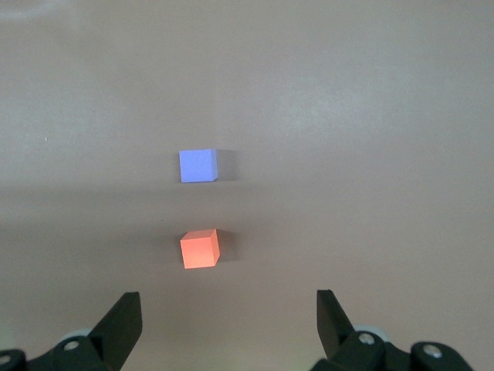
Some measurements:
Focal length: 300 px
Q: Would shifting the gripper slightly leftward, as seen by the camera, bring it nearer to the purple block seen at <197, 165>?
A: yes
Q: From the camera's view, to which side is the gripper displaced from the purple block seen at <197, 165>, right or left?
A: right
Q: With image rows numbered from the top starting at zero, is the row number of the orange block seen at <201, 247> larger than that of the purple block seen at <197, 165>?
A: yes
